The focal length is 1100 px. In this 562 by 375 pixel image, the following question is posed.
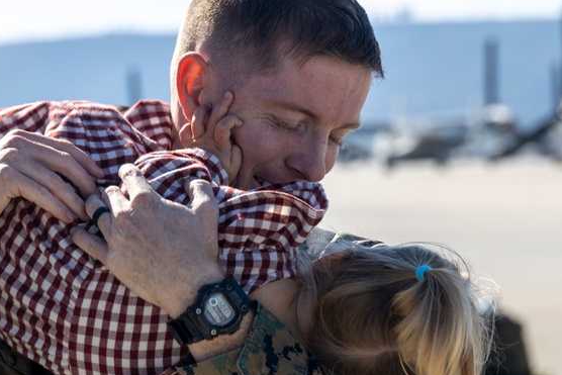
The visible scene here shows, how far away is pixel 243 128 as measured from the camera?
1579 mm

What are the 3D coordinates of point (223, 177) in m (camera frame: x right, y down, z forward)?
(-0.08, -0.01, 1.57)

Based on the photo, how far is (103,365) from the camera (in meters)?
1.48

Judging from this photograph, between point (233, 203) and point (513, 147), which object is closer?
point (233, 203)

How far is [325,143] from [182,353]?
0.38m

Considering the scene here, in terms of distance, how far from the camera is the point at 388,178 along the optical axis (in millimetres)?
54951

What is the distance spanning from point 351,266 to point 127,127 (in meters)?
0.39

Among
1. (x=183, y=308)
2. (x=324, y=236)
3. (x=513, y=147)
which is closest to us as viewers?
(x=183, y=308)

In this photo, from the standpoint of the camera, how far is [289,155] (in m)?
1.61

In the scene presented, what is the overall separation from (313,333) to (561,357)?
28.3 feet

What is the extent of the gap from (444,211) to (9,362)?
90.1 ft

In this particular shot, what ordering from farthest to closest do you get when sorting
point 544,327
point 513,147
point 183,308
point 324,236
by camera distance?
point 513,147, point 544,327, point 324,236, point 183,308

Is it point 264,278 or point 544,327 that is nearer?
point 264,278

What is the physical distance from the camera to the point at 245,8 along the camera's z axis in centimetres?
158

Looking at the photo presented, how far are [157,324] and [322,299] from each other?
244mm

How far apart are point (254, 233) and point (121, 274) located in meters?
0.19

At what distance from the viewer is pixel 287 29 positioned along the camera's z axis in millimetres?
1553

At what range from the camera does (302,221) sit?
4.95ft

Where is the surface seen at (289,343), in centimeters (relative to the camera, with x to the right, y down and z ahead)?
(1, 21, 146)

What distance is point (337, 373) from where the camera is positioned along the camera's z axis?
1566mm

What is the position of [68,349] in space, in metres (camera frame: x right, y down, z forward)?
(-0.29, 0.22, 1.49)

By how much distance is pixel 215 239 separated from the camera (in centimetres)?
144

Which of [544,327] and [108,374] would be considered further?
[544,327]
